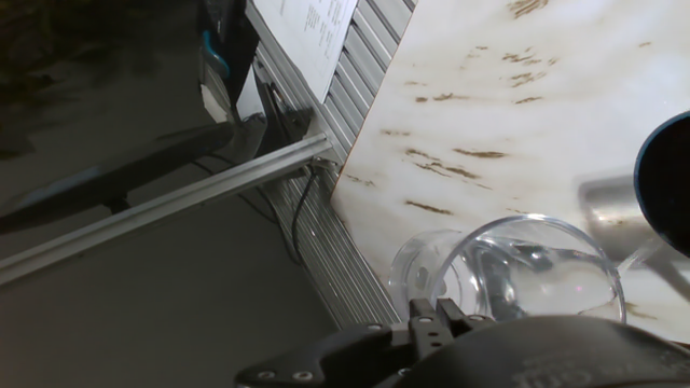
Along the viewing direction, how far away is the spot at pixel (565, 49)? 15 inches
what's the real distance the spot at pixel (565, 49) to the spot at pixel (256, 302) 38 inches
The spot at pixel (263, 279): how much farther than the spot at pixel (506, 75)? 30 inches
